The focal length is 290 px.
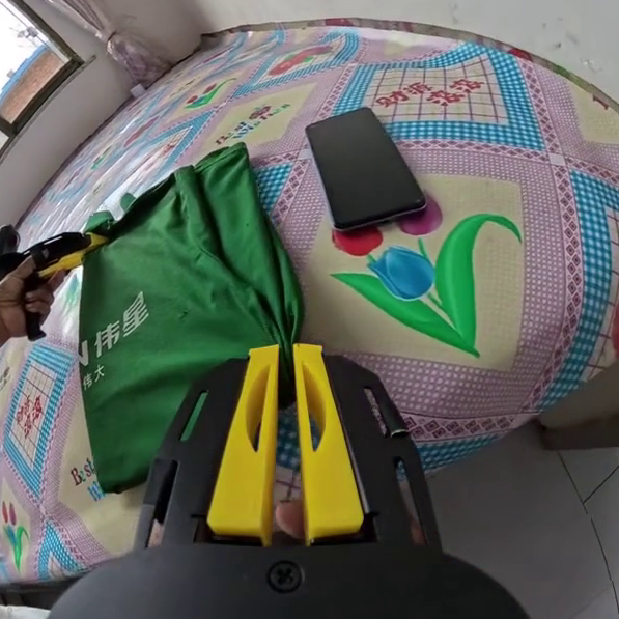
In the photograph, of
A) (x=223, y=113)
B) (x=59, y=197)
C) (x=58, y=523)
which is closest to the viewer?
(x=58, y=523)

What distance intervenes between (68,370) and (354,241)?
416 millimetres

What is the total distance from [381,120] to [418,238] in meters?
0.192

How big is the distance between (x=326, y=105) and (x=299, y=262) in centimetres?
28.3

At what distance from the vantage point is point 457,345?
176 mm

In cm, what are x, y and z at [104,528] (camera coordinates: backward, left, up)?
(-19.4, 21.2, -21.6)

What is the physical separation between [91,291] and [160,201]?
0.486 ft

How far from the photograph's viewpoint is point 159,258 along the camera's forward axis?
288 millimetres

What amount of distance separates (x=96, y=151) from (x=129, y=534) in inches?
46.39

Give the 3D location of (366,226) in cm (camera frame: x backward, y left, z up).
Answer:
(-23.9, -4.7, 7.0)

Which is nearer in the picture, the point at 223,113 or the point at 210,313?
the point at 210,313

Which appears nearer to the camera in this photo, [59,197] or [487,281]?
[487,281]

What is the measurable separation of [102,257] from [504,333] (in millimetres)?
450

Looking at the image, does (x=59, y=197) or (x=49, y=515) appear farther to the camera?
(x=59, y=197)

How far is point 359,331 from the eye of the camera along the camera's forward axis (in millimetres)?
204

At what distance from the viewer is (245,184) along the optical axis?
0.284 metres

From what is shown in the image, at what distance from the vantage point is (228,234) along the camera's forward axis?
0.254m

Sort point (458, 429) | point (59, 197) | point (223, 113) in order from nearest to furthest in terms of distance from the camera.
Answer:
point (458, 429) < point (223, 113) < point (59, 197)

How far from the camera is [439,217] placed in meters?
0.224

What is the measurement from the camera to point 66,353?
34.8cm

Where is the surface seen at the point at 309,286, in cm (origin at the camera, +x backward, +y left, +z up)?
(-23.4, 0.0, 1.8)

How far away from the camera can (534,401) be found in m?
0.155

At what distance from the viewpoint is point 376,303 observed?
0.208 metres
